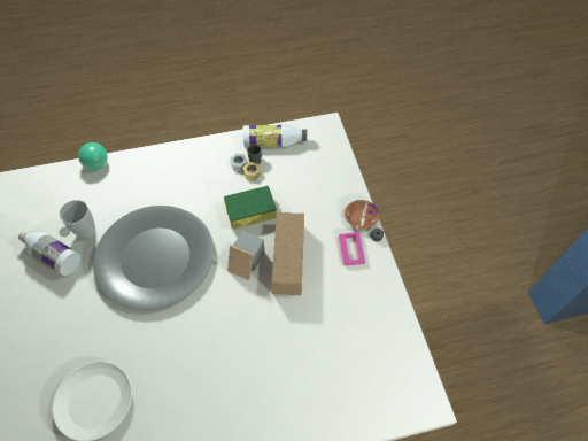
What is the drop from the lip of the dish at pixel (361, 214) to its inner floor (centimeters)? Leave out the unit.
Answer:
1.3
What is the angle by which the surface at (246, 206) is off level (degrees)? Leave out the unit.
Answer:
0
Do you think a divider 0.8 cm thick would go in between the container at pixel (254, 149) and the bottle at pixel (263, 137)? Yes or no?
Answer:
yes
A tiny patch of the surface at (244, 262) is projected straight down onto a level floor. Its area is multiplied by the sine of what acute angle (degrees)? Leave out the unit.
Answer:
20
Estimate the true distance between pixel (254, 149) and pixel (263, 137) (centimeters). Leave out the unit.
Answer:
3.8
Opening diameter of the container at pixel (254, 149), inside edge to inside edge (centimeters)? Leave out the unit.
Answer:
3.1
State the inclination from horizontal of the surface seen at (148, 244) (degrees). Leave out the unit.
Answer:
0
